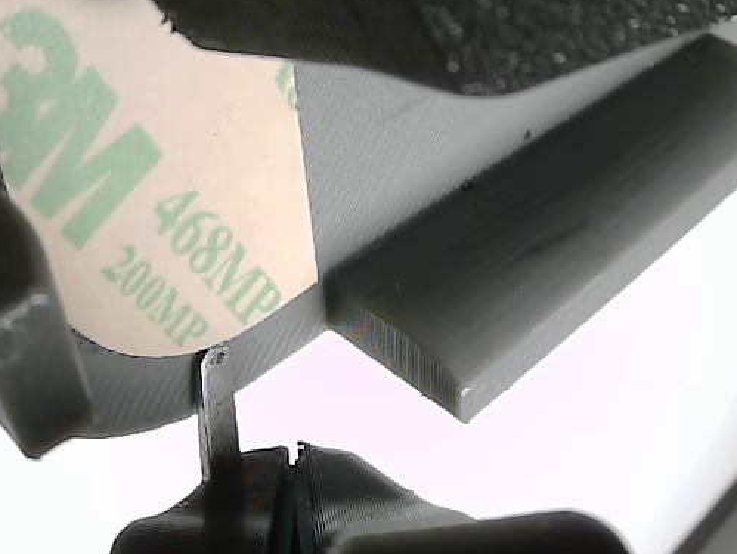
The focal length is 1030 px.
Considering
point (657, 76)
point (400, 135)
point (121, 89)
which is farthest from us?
point (657, 76)

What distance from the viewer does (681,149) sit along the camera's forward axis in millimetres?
136

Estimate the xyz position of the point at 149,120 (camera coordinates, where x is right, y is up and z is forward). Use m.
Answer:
(-0.019, 0.014, 0.086)

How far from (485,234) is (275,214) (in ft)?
0.097

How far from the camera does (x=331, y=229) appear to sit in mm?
113

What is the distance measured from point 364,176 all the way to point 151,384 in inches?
1.28

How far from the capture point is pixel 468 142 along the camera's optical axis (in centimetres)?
12.5

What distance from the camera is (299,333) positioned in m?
0.118

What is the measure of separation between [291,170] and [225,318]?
1.7 centimetres

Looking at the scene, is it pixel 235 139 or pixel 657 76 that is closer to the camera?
pixel 235 139

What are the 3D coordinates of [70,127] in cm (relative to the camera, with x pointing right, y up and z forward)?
(-2.5, 1.2, 8.0)

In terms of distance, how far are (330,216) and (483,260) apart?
0.019 m

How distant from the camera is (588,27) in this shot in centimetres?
6.0

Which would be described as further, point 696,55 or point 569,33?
point 696,55

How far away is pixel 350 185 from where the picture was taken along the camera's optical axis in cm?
11.2

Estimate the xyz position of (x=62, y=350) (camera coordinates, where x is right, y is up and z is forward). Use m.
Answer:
(-0.020, -0.005, 0.064)

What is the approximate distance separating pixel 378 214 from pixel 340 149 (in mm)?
13

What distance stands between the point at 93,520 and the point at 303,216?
0.076 meters

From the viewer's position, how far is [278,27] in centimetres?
6.3

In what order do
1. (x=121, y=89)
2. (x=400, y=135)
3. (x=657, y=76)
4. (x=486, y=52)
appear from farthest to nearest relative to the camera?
1. (x=657, y=76)
2. (x=400, y=135)
3. (x=121, y=89)
4. (x=486, y=52)

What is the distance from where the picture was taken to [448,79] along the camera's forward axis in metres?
0.062

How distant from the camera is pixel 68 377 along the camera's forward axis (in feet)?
0.212

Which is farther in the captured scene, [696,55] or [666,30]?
[696,55]
